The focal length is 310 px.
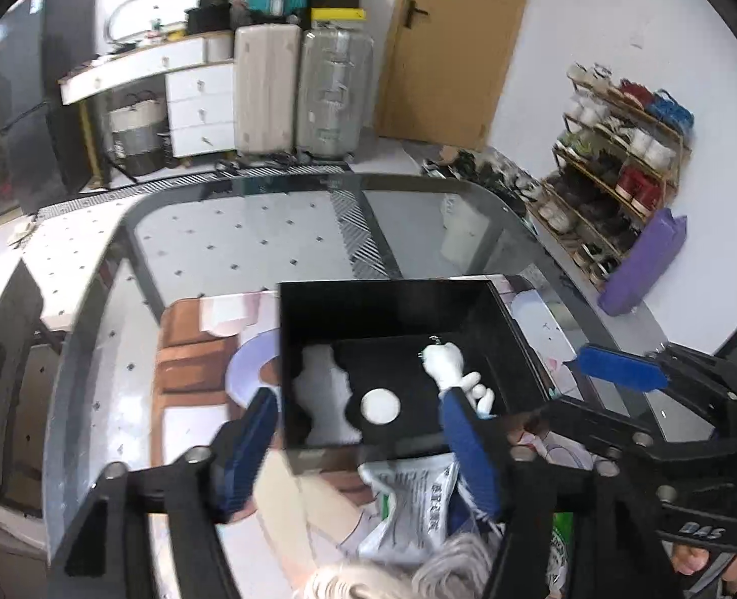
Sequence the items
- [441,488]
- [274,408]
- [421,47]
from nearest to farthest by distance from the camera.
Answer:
[274,408] → [441,488] → [421,47]

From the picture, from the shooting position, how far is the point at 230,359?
0.240 meters

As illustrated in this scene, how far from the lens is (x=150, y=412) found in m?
0.193

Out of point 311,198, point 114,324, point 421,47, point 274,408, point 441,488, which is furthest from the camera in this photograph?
point 421,47

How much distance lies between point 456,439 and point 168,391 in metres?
0.224

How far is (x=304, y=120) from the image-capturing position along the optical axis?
1.331m

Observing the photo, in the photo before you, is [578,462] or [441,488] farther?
[578,462]

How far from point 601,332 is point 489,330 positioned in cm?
25.6

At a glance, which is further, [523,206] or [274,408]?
[523,206]

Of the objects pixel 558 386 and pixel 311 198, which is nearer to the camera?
pixel 558 386

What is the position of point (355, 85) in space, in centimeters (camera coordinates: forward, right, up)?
(123.0, -5.3, 102.5)

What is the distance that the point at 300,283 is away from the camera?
208 mm

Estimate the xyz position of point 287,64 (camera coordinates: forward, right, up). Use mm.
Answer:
(1082, -357, 1074)

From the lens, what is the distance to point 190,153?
1.290 meters

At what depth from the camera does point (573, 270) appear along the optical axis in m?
1.249

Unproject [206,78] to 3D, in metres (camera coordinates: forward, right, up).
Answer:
(1.023, -0.739, 1.036)

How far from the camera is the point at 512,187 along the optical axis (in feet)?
5.471

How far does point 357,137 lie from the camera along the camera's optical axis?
1.460 metres

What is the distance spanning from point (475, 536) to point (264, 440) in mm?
171

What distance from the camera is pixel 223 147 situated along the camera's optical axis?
1331 millimetres

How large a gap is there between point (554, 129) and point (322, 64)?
1.413 m

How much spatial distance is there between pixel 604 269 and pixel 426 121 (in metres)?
1.527

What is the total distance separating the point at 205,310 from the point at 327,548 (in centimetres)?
23.1
